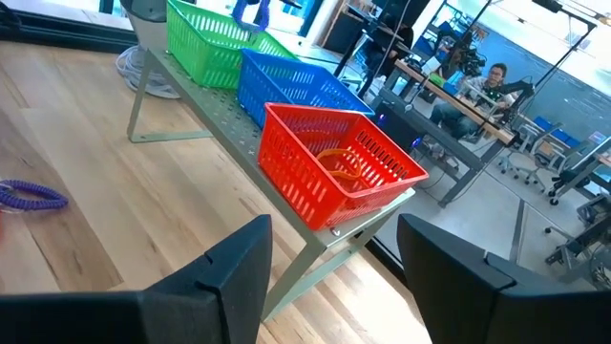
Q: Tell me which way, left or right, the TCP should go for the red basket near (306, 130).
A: Left.
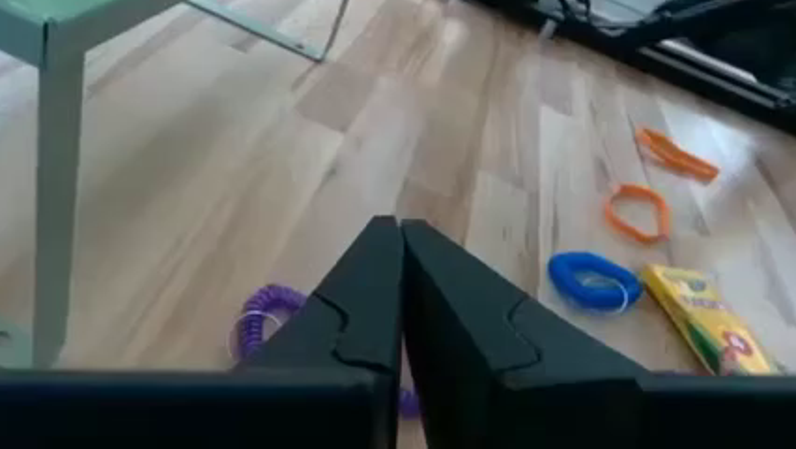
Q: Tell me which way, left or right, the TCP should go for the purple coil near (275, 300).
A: Left.
